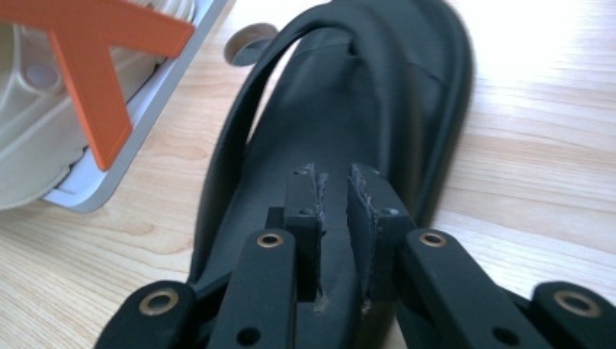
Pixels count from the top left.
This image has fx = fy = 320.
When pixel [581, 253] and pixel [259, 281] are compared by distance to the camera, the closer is pixel [259, 281].
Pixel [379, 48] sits 14.1 cm from the camera.
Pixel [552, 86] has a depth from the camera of 17.1 cm.
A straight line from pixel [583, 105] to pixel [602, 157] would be 3.1 cm long.
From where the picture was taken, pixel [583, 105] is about 16.2 cm away.
